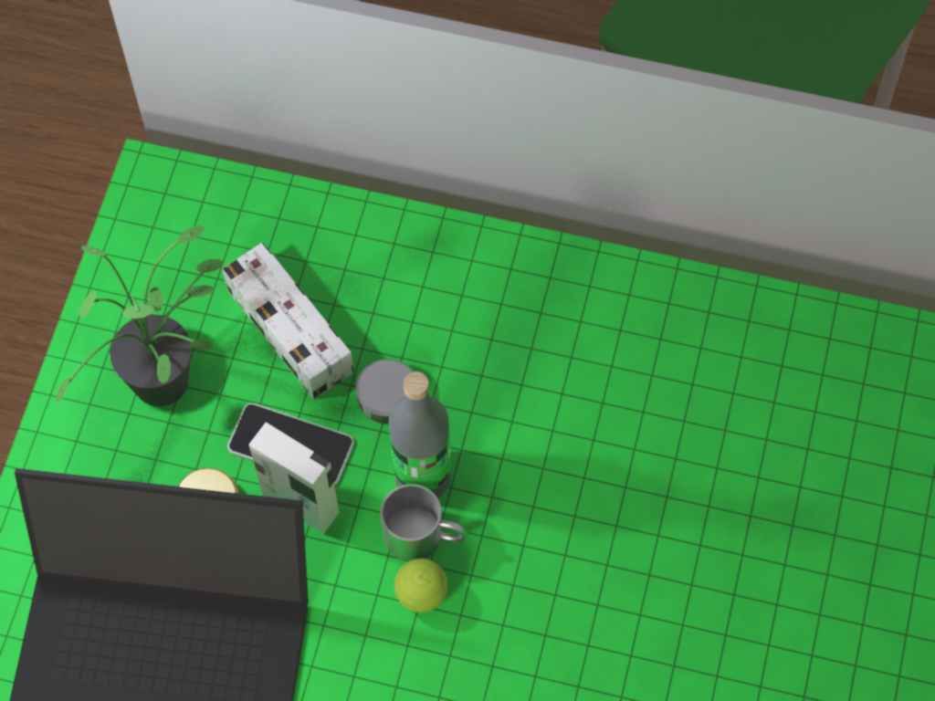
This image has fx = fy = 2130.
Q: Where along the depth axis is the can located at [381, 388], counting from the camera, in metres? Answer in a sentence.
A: The estimated depth of the can located at [381, 388] from the camera is 2.9 metres.
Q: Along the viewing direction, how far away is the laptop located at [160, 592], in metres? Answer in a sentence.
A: The laptop located at [160, 592] sits 2.8 metres from the camera.
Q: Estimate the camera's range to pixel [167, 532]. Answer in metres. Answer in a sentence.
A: Pixel [167, 532] sits 2.7 metres from the camera.
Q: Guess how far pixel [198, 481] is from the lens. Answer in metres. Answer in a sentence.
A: From where the picture was taken, pixel [198, 481] is about 2.8 metres away.
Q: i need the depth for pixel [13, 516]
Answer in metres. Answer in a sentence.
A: The camera is separated from pixel [13, 516] by 2.8 metres.
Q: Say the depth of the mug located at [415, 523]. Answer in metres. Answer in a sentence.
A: The depth of the mug located at [415, 523] is 2.8 metres.
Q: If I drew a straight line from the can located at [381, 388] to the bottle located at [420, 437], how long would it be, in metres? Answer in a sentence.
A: The can located at [381, 388] and the bottle located at [420, 437] sit about 0.2 metres from each other.
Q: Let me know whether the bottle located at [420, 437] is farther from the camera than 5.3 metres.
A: No
